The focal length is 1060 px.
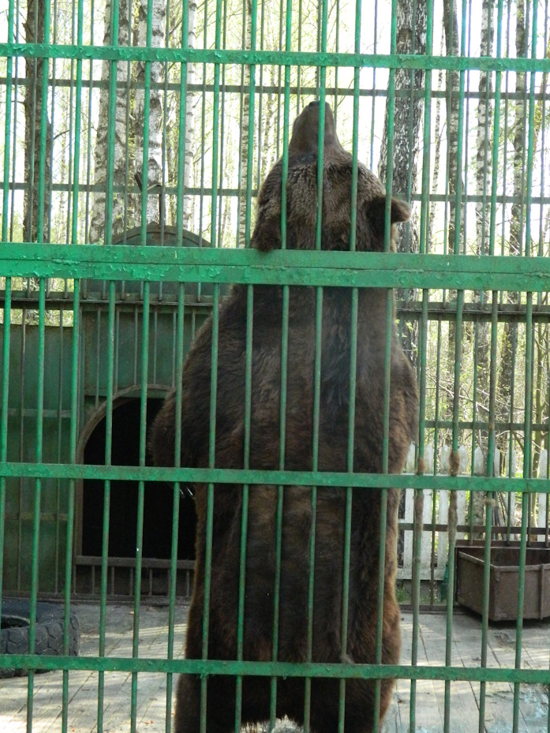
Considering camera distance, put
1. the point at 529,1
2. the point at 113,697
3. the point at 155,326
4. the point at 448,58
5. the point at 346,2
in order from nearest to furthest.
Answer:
the point at 448,58 → the point at 113,697 → the point at 155,326 → the point at 529,1 → the point at 346,2

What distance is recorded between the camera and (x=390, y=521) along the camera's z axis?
14.3 feet

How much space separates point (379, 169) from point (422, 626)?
5488mm

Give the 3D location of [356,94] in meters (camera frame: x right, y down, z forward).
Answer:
(0.29, -0.97, 3.80)

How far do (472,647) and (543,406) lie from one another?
10.5 metres

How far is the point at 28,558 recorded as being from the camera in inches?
351

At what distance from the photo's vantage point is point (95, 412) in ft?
26.7

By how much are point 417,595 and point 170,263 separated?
150 centimetres

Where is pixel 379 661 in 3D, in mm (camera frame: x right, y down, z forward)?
(396, 1123, 4022)

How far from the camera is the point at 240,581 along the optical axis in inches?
157

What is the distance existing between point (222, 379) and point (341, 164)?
4.23ft

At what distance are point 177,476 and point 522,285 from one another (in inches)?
57.2

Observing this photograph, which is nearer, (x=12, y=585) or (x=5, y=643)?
(x=5, y=643)

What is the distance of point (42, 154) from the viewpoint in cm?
393

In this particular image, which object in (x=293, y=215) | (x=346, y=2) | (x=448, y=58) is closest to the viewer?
(x=448, y=58)

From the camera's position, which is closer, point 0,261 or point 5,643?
point 0,261

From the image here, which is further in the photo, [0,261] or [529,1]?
[529,1]

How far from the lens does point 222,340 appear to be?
456 cm

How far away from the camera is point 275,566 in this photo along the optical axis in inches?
165

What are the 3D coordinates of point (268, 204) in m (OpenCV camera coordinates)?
(-0.03, -0.73, 4.79)

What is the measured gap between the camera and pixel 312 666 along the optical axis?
156 inches

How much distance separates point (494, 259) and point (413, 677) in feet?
5.12

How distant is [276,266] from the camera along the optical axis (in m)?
3.97
